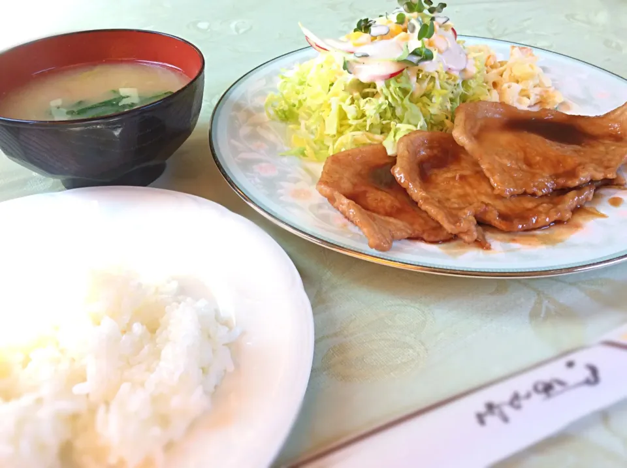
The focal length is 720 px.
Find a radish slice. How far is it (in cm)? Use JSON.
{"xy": [375, 71], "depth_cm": 39.1}
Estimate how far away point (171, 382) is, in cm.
25.6
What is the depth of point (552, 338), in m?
0.29
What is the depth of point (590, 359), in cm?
26.5
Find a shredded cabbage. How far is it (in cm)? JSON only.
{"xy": [365, 106], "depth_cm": 39.9}
